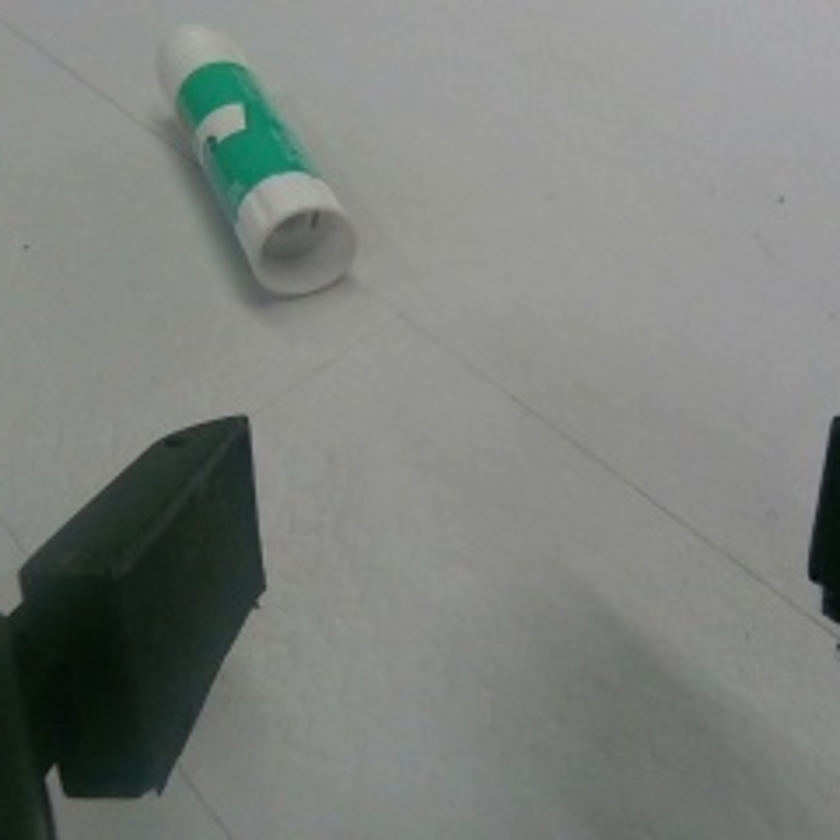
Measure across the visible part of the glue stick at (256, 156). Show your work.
True span ≈ 2.2 cm
Edges: (210, 178), (292, 140)
Span in pixels = √((292 − 210)² + (178 − 140)²) = 90 px
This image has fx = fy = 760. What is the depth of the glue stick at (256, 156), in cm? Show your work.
Depth = focal length × true span / span in pixels = 760 × 2.2 / 90 = 18.6 cm
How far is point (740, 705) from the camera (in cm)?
12.5
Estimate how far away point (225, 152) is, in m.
0.18
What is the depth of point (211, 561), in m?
0.08
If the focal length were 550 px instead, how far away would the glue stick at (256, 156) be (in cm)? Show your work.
Depth = focal length × true span / span in pixels = 550 × 2.2 / 90 = 13.4 cm
